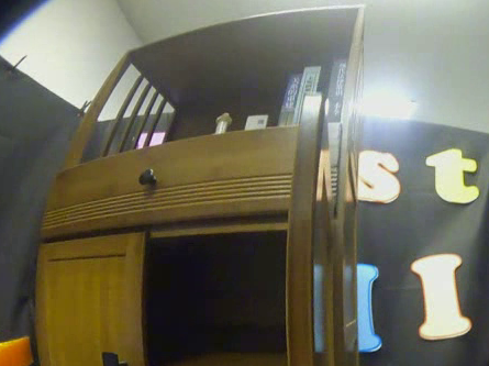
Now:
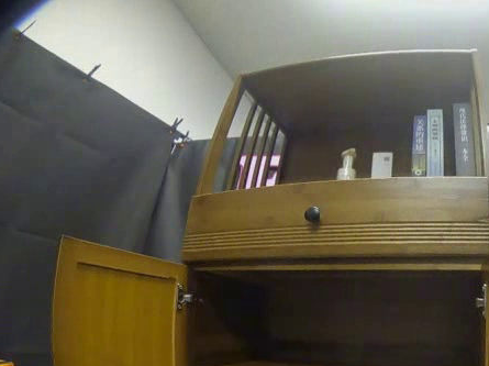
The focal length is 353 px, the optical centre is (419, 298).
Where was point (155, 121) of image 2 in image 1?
[67, 106]
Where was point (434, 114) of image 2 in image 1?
[311, 71]
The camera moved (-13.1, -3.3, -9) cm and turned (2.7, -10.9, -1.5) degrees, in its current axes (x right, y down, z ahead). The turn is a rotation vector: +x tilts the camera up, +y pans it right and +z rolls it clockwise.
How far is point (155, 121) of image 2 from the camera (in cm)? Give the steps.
Same point in image 1: (67, 106)
Lens distortion: too large to triangulate
Depth by eye: about 94.0 cm
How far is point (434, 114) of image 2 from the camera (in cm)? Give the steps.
Same point in image 1: (311, 71)
Lens distortion: too large to triangulate
Depth by eye: about 72.5 cm
